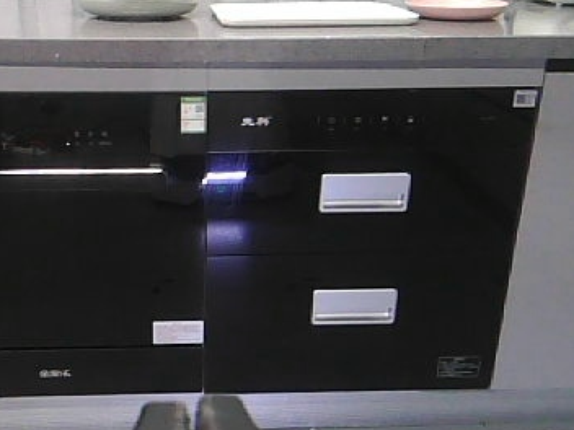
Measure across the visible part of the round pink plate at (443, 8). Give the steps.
Physical size ≈ 17.9 cm
Opposite edges: (410, 8), (506, 8)
Apparent size = 506 - 410 = 96 px
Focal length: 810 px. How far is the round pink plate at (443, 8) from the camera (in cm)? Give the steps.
Distance from the camera = focal length * physical size / apparent size = 810 * 17.9 / 96 = 151.0 cm
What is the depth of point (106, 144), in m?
1.43
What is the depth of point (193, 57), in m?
1.37
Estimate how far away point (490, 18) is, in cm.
157.6
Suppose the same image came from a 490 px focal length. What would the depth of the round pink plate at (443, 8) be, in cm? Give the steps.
Distance from the camera = focal length * physical size / apparent size = 490 * 17.9 / 96 = 91.4 cm
